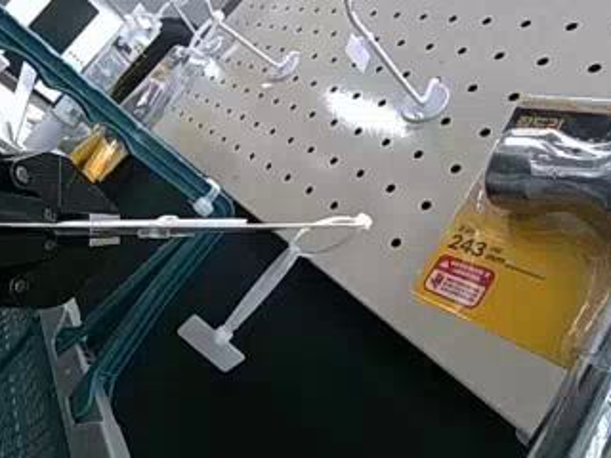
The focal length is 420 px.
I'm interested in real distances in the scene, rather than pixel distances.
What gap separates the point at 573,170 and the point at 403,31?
0.892ft

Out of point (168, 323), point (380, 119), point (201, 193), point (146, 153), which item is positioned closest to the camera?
point (146, 153)

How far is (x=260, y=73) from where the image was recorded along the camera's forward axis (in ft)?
1.442

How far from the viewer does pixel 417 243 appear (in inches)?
9.69

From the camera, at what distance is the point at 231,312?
0.308 metres

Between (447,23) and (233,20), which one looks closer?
(447,23)

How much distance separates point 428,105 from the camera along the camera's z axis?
28.8cm

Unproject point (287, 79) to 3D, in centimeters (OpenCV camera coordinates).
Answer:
(-1.8, -14.7, 40.6)

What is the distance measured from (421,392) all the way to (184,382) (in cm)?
16.8

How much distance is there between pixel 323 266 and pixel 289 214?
2.28 inches

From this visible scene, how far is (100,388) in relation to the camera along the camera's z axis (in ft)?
0.660

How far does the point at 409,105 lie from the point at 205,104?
26.5cm

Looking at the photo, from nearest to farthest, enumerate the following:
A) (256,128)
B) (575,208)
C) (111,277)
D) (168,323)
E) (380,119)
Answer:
(575,208)
(380,119)
(168,323)
(256,128)
(111,277)

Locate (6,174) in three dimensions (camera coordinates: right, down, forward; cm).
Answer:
(-8.3, -1.5, 11.0)

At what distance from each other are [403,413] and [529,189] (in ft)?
0.442

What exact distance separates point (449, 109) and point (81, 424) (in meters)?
0.282

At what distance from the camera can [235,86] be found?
1.495ft

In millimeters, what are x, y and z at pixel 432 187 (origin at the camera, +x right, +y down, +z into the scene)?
(78, -25, 259)

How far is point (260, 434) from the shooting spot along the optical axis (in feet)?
0.798

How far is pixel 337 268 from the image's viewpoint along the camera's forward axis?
26.8 cm

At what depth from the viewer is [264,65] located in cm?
44.4

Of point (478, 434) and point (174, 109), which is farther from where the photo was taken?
point (174, 109)

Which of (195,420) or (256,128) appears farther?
(256,128)
